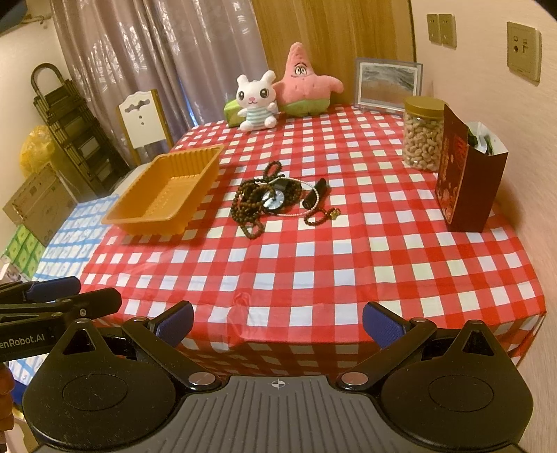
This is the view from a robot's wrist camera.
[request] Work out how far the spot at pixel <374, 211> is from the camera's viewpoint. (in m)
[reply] 0.409 meters
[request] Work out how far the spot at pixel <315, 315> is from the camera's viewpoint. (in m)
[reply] 0.306 meters
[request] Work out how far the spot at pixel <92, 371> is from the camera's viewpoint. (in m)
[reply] 0.049 meters
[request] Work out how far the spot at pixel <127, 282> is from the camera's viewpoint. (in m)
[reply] 0.411 meters
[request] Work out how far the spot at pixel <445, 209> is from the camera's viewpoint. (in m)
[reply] 0.346 meters
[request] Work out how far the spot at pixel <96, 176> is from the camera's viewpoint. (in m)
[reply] 1.859 meters
